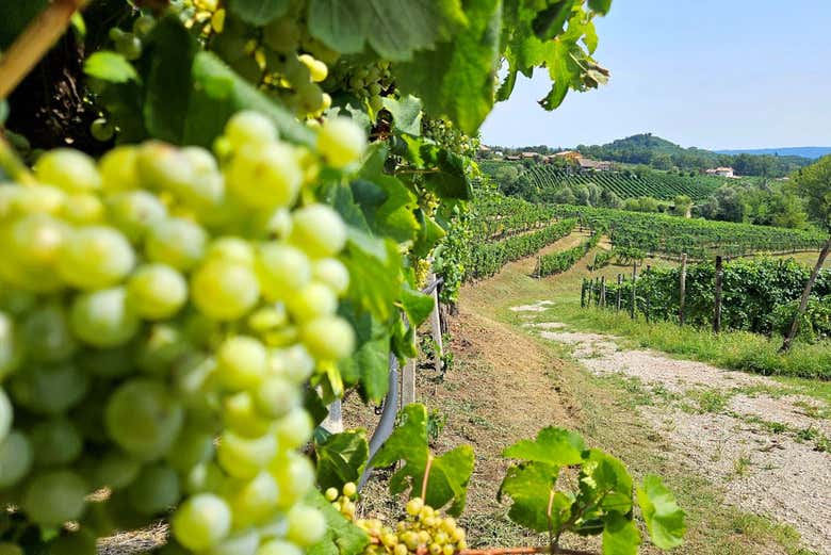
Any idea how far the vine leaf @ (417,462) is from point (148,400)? I get 31.3 centimeters.
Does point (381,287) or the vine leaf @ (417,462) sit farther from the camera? It would be the vine leaf @ (417,462).
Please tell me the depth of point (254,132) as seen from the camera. About 57.6 centimeters.
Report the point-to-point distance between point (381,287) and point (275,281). Best guess: 7.6 centimeters.
